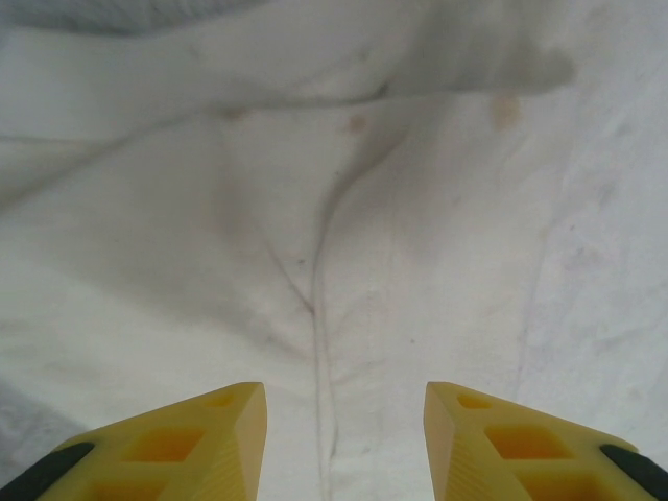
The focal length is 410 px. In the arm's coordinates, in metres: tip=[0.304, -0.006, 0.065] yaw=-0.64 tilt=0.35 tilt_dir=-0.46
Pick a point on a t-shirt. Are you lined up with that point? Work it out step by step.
T-shirt: at (418, 209)
Spot straight below the gripper: (293, 301)
Gap right in the image ≈ 0.044 m
Gap up in the image ≈ 0.028 m
Image right, in the arm's axes = (cos(yaw), sin(yaw)) = (cos(-0.64), sin(-0.64)) = (0.802, -0.597)
Image up, in the arm's axes = (-sin(yaw), cos(yaw)) = (0.597, 0.802)
Move = gap right × image right + gap up × image up = 0.044 × (0.802, -0.597) + 0.028 × (0.597, 0.802) = (0.052, -0.004) m
Target = tip + move = (0.304, -0.006) + (0.052, -0.004) = (0.356, -0.010) m
Distance to move = √(0.052² + (-0.004)²) = 0.052 m
Lined up (within 0.02 m)? 0.052 ≥ 0.02, so no
